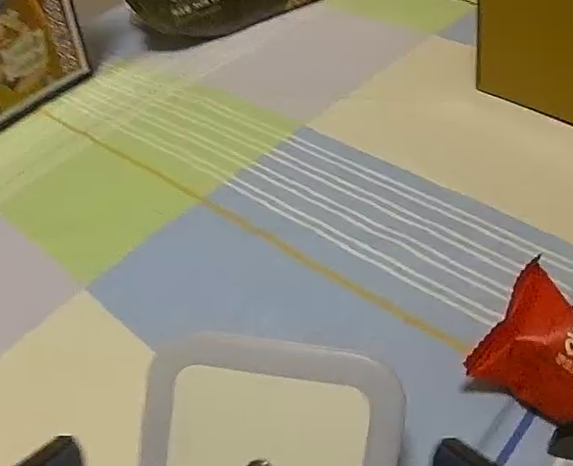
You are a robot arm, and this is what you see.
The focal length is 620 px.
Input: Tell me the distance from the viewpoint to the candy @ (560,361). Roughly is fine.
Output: 167 millimeters
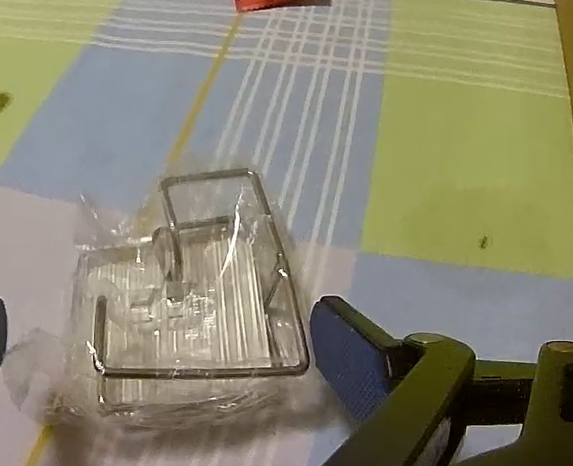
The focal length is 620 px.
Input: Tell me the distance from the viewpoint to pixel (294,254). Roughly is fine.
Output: 213 millimeters
